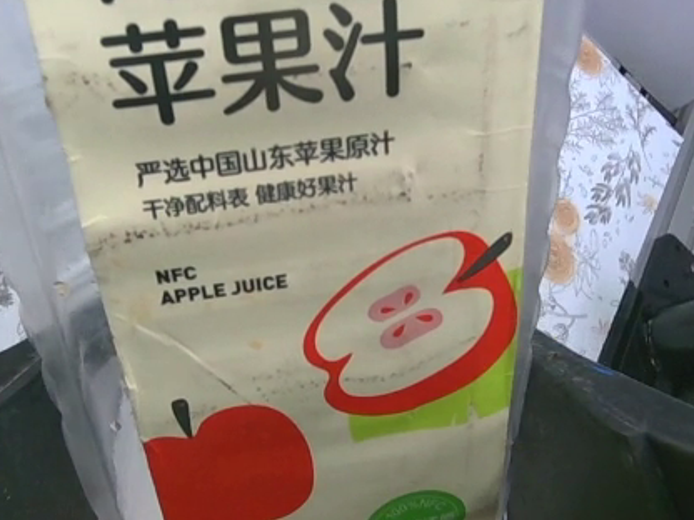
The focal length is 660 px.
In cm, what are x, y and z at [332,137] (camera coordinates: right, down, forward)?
(-0.2, -1.3, 6.9)

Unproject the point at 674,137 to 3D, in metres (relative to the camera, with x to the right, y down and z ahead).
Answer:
(0.298, -0.112, 0.606)

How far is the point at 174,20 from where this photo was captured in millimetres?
60

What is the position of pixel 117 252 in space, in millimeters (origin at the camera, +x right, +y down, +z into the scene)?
(-25, -1, 71)

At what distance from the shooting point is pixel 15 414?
9.1cm

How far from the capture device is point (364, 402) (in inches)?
3.47

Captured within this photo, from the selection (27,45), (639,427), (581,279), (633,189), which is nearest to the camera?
(27,45)

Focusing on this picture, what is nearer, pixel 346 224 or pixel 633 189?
pixel 346 224

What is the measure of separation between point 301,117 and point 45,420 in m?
0.068

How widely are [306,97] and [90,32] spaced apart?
22 mm

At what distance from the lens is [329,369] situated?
0.084 m

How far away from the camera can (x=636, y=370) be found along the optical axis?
467mm

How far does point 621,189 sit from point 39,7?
544 mm

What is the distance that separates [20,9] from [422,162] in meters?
0.043

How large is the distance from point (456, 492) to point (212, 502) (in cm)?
3.7

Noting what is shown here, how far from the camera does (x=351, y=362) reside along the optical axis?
0.275ft

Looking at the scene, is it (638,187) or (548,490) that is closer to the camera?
(548,490)

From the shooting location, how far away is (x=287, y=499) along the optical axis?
95mm

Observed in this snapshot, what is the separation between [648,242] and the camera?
53.3 centimetres

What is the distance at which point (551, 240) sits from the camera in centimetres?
47.8

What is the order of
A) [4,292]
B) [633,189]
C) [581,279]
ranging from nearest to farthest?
[4,292], [581,279], [633,189]

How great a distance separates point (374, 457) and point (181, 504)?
0.028m

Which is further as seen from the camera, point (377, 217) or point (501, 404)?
point (501, 404)
